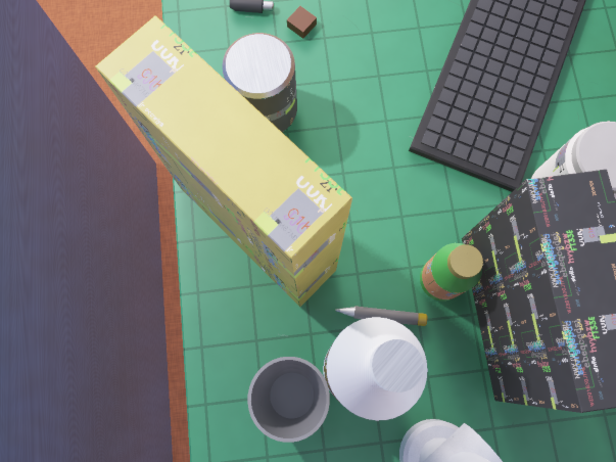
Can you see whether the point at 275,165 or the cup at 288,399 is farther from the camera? the cup at 288,399
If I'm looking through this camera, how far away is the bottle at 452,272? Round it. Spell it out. fifty-seven centimetres
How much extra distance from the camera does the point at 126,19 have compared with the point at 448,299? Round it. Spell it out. eighty-five centimetres
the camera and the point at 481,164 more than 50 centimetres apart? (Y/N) Y
